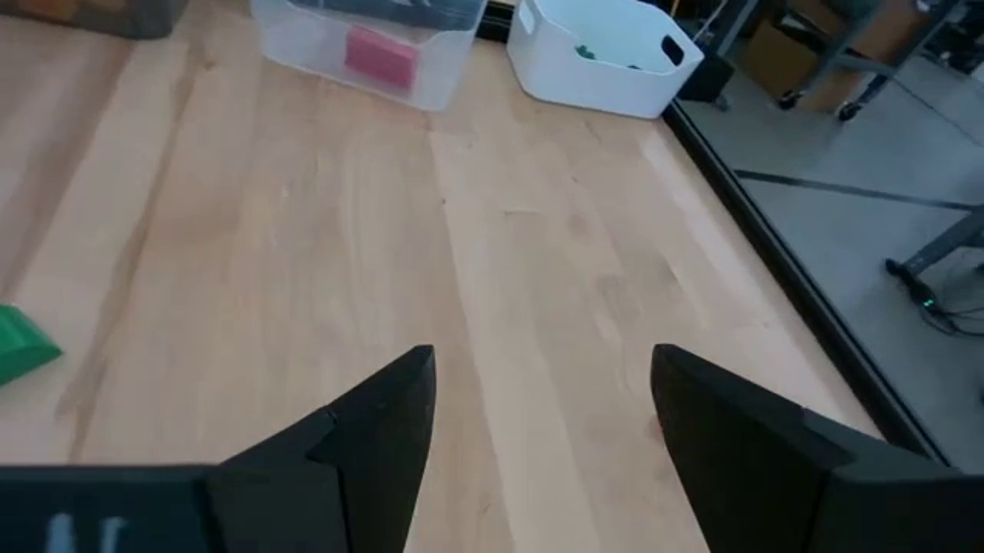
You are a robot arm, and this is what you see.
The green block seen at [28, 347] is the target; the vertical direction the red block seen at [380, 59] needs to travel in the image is down.
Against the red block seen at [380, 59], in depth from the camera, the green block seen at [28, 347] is closer.
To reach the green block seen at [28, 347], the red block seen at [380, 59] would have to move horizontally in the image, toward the left.
